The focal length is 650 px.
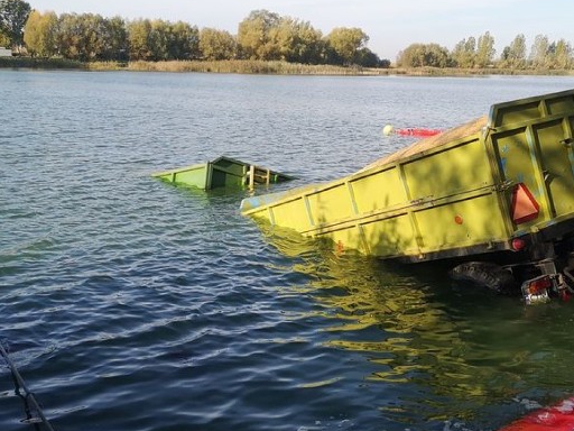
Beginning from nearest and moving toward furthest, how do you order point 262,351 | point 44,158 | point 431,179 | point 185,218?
point 262,351 → point 431,179 → point 185,218 → point 44,158

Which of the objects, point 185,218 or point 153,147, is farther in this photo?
point 153,147

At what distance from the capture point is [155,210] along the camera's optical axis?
17.5m

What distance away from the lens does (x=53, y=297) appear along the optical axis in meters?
10.6

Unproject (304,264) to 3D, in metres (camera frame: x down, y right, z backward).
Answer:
(0.99, 0.36, -13.01)

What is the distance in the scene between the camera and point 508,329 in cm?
962

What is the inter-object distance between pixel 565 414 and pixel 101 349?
19.3 feet

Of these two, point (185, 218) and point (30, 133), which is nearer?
point (185, 218)

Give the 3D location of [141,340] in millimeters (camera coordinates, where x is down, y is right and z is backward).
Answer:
(1772, -2049, -9120)

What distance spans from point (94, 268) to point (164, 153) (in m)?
16.1

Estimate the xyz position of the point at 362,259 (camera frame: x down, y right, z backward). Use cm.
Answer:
(90, 153, -1297)

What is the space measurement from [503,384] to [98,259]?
8.15 m

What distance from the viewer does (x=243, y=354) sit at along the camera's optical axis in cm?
879

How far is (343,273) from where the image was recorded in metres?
12.4

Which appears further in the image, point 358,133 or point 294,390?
point 358,133

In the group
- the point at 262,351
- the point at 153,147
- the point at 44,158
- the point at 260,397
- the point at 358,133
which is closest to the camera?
the point at 260,397

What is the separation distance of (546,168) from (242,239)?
7173mm

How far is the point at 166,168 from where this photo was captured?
24.2 m

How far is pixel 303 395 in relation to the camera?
7.60m

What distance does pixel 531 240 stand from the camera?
10.1 meters

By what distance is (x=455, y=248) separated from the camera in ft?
35.8

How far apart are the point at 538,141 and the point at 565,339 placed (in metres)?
3.08

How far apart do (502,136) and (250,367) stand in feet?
17.1
